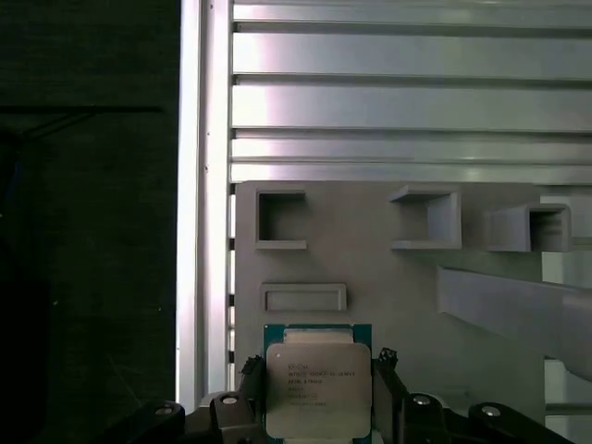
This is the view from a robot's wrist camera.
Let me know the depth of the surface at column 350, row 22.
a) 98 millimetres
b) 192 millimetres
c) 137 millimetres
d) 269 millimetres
d) 269 millimetres

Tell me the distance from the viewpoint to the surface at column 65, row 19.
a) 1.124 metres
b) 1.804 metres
a) 1.124 metres

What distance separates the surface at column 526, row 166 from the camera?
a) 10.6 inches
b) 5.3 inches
a) 10.6 inches

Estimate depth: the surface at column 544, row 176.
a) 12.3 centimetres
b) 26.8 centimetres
b) 26.8 centimetres

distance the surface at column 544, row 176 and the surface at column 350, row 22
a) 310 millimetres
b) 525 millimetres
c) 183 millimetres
c) 183 millimetres

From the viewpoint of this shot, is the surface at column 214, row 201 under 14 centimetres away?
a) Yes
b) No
b) No

